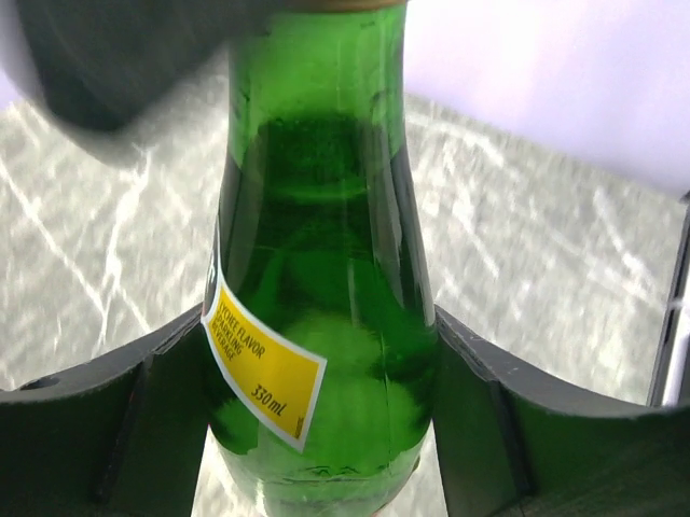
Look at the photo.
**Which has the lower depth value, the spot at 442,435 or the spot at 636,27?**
spot at 442,435

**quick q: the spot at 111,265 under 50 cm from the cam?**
Yep.

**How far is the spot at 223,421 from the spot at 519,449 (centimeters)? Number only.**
7

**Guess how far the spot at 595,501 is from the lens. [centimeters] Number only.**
5

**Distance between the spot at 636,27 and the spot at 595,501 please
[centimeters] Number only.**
47

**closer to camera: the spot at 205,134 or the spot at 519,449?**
spot at 519,449

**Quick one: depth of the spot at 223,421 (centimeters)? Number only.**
10

